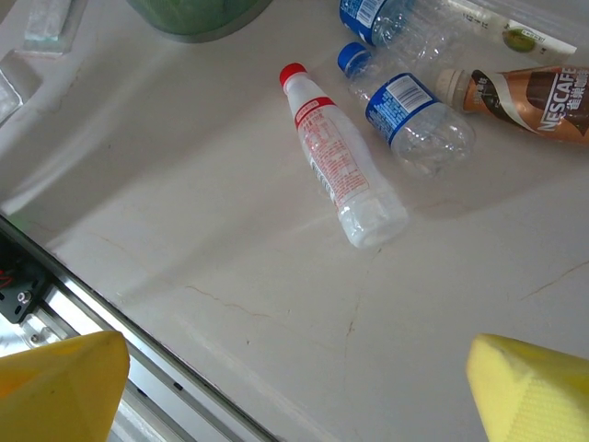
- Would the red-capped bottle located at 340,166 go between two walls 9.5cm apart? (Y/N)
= Y
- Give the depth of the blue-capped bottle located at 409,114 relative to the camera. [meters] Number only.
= 0.299
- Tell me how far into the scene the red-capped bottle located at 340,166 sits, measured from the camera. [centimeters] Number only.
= 30.5
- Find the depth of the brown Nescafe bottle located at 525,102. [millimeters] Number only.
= 290
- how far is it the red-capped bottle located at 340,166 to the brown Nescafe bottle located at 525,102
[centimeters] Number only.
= 15.6
